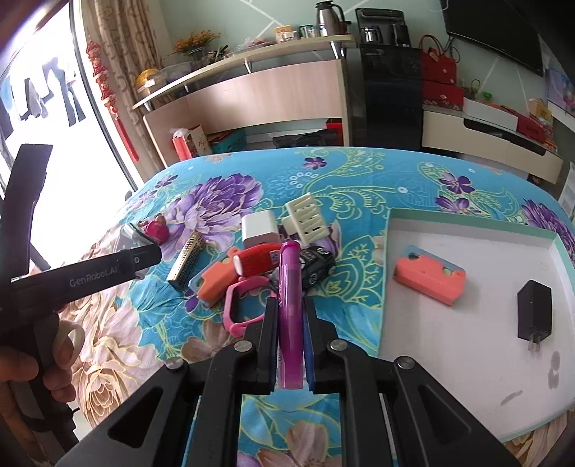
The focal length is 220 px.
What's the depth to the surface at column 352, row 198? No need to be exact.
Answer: Roughly 11 inches.
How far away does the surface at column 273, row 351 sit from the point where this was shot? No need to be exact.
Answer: The depth is 3 inches.
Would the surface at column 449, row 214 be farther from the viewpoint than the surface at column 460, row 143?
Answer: No.
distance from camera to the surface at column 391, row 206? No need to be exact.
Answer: Depth: 10 inches.
